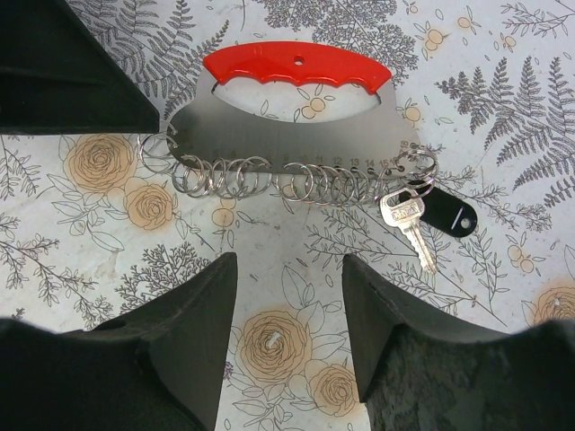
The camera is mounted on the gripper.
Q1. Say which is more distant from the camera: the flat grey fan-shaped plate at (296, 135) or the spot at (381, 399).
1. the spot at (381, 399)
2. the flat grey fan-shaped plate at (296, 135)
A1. 2. the flat grey fan-shaped plate at (296, 135)

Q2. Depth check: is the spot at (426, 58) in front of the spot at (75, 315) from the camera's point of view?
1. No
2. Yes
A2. 1. No

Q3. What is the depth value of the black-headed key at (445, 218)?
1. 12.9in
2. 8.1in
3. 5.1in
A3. 2. 8.1in

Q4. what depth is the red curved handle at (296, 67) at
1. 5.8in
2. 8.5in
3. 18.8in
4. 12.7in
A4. 2. 8.5in

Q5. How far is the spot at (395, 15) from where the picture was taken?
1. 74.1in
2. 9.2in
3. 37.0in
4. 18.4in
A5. 2. 9.2in

